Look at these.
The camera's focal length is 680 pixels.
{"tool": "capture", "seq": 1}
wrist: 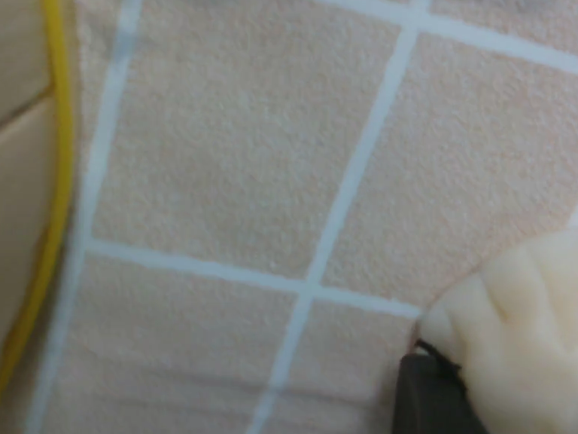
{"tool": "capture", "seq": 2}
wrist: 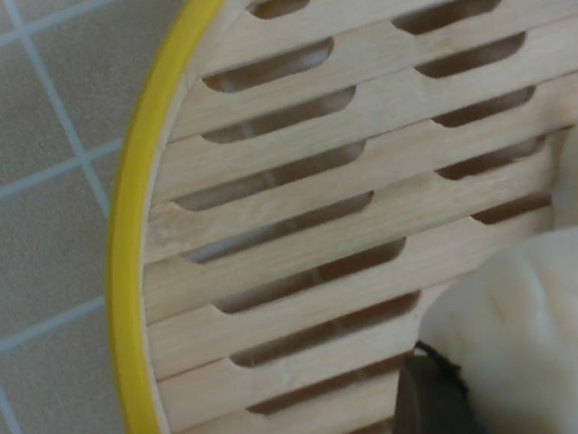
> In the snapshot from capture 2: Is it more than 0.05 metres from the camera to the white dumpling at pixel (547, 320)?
yep
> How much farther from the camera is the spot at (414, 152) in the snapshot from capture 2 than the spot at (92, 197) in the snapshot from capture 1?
0.070 metres
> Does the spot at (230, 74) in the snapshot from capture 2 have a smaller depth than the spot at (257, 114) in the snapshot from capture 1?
nope
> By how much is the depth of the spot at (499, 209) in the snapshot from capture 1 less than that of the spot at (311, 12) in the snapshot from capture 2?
0.058 metres
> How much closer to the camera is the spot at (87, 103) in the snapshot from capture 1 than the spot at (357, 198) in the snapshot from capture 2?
0.072 metres
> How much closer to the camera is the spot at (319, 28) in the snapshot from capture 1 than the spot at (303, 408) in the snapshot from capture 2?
0.063 metres
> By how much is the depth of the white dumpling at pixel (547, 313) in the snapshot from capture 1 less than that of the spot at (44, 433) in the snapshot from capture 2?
0.083 metres
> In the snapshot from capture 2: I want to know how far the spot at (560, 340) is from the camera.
~0.103 metres
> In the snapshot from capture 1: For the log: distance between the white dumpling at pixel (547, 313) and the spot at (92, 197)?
~0.074 metres
